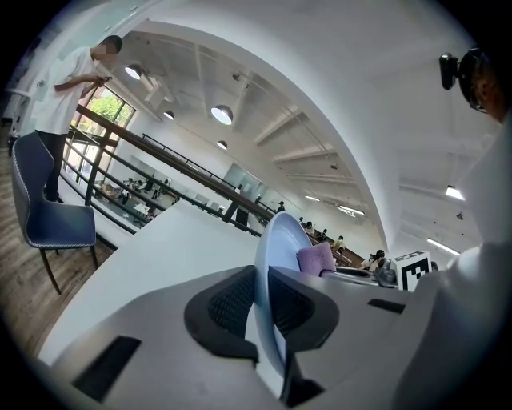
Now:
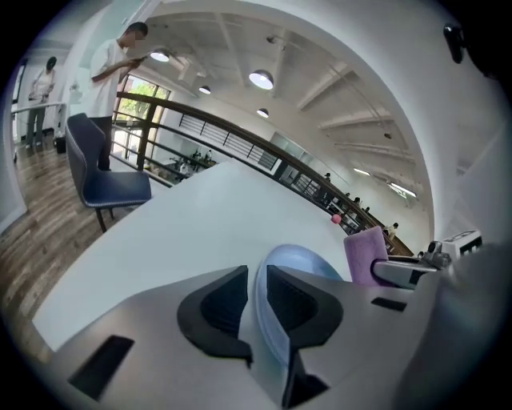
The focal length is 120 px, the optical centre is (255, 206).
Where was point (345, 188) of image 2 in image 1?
[298, 213]
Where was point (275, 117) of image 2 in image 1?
[233, 150]
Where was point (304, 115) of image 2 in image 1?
[260, 149]
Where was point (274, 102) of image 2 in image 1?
[233, 136]
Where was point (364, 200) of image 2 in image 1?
[317, 223]
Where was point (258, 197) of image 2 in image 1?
[202, 251]
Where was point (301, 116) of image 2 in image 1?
[257, 150]
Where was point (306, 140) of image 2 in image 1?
[262, 172]
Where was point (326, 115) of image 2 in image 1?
[280, 150]
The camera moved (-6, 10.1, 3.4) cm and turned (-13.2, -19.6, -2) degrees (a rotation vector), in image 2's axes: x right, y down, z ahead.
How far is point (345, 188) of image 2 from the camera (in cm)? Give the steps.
Same point in image 1: (298, 213)
Lens distortion: too large to triangulate
Depth by eye ≈ 591.4 cm
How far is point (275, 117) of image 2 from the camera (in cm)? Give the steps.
Same point in image 1: (233, 150)
Lens distortion: too large to triangulate
Depth by eye ≈ 510.1 cm
